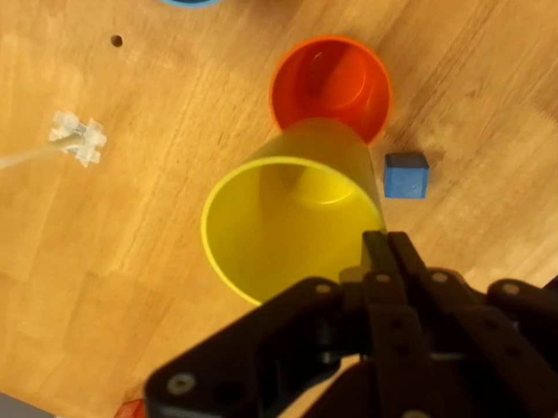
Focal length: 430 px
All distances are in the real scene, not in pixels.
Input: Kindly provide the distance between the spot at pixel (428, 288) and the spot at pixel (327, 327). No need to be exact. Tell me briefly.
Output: Just about 31 millimeters.
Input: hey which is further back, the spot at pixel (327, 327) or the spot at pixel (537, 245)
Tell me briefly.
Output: The spot at pixel (537, 245), I'd say.
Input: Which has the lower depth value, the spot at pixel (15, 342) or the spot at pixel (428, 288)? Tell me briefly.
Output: The spot at pixel (428, 288).
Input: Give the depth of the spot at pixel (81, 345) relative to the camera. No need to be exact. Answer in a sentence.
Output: I'd say 537 millimeters.
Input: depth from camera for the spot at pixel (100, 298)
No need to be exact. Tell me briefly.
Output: Maybe 495 millimeters.
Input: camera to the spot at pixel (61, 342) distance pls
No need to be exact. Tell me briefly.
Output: About 540 millimeters.
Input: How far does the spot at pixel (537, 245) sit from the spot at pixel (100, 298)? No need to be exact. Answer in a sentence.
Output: I'd say 460 millimeters.
